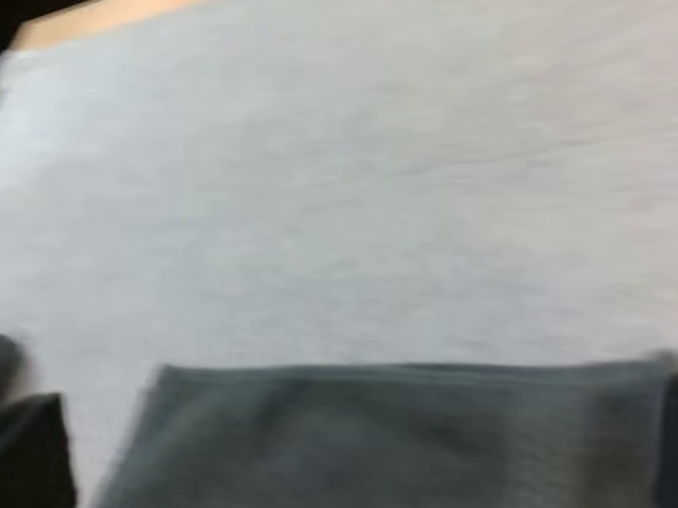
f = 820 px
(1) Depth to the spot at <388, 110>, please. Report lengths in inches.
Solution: 17.9
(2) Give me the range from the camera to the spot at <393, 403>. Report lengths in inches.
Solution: 14.2
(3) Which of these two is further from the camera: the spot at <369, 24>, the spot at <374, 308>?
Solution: spot at <369, 24>
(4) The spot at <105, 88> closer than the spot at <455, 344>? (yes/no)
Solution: No
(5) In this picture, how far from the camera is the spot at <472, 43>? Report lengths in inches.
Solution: 17.5
